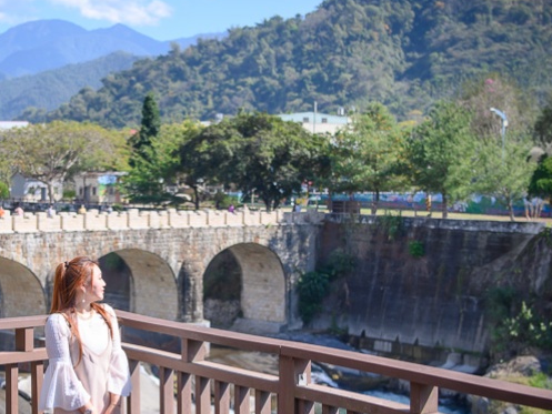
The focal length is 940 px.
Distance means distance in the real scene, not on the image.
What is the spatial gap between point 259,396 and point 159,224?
23.6m

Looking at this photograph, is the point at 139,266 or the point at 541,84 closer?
the point at 139,266

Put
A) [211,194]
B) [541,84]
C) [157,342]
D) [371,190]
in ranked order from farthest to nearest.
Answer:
[541,84] → [211,194] → [371,190] → [157,342]

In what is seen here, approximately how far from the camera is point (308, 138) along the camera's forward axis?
33.4 metres

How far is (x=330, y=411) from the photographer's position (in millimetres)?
2887

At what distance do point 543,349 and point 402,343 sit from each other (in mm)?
4392

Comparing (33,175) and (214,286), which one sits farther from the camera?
(33,175)

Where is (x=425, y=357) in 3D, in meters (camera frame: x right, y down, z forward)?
(3.79, 3.86, 24.51)

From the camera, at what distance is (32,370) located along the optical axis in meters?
3.80

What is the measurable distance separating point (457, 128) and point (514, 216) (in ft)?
10.9

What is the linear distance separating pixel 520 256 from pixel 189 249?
29.7 feet

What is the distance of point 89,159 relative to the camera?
154 feet

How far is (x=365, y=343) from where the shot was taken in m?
26.5

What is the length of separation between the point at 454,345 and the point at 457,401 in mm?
4103

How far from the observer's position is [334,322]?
28.2m

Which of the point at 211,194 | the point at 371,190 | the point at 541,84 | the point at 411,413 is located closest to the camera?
the point at 411,413

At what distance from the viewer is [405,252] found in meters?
26.8

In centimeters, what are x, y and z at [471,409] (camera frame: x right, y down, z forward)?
(376, 392, 1869)

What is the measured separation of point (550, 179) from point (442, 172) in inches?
149

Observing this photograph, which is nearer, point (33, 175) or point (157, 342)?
point (157, 342)

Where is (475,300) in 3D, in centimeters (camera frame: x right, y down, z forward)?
(499, 236, 2441)

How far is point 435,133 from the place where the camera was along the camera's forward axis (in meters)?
29.3

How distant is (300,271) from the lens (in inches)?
1148
